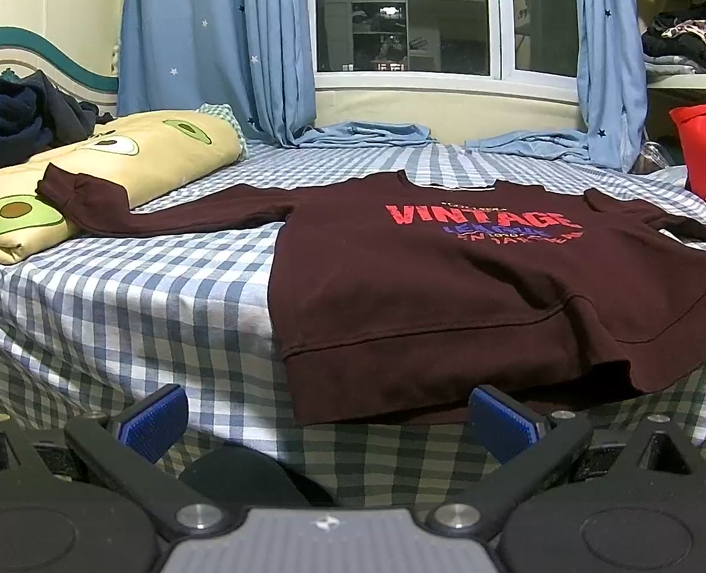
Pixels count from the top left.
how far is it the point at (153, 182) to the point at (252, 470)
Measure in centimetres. 63.0
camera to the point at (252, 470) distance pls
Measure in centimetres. 37.7
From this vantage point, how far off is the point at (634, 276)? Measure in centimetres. 38.5
